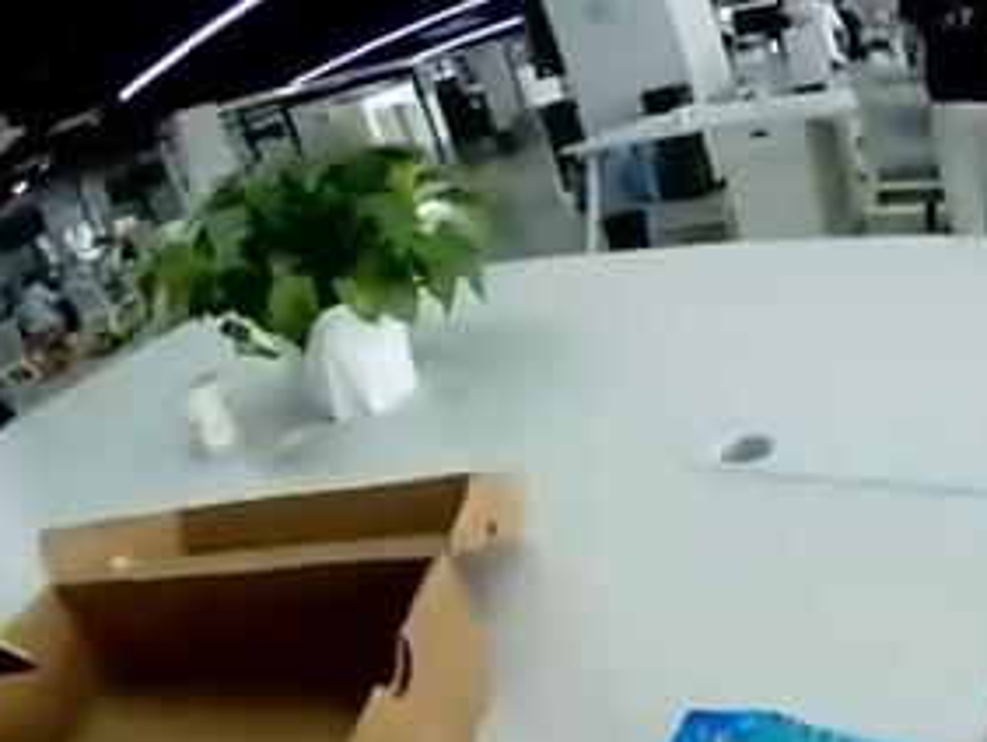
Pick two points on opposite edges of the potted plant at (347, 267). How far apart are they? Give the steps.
Real size ≈ 23.5 cm
Endpoints: (222, 186), (416, 311)
Size in the image = √((416 - 222)² + (311 - 186)²) = 231 px
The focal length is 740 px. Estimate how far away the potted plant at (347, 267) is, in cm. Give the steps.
Distance = focal length · real size / size in the image = 740 · 23.5 / 231 = 75.3 cm
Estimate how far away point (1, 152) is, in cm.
479.6
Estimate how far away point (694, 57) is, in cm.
436.2
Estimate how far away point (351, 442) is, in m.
0.759
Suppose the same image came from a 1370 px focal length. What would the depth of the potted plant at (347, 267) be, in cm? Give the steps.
Distance = focal length · real size / size in the image = 1370 · 23.5 / 231 = 139.4 cm
